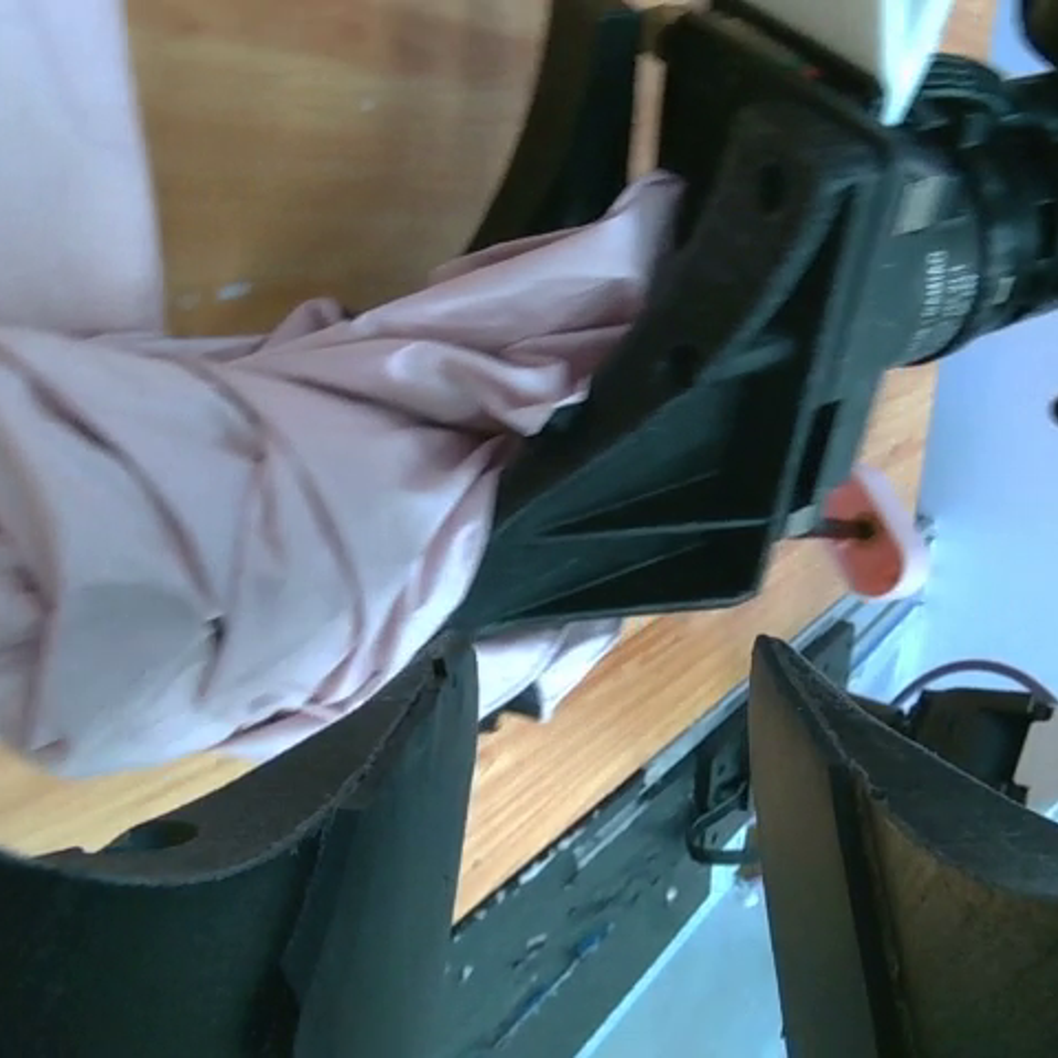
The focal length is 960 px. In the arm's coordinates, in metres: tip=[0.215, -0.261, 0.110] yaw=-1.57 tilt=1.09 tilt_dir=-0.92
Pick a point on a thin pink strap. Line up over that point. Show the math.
Thin pink strap: pixel (62, 203)
Going straight down, the gripper lands at: (436, 598)
Gap right in the image: about -0.021 m
Gap up in the image: about 0.066 m
Image right, in the arm's axes = (cos(yaw), sin(yaw)) = (cos(-1.57), sin(-1.57)) = (0.001, -1.000)
Image up, in the arm's axes = (-sin(yaw), cos(yaw)) = (1.000, 0.001)
Move = gap right * image right + gap up * image up = -0.021 * (0.001, -1.000) + 0.066 * (1.000, 0.001) = (0.066, 0.021) m
Target = tip + move = (0.215, -0.261) + (0.066, 0.021) = (0.281, -0.240) m
Distance to move = sqrt(0.066^2 + 0.021^2) = 0.069 m
Already lined up (within 0.02 m)? 0.069 >= 0.02, so no
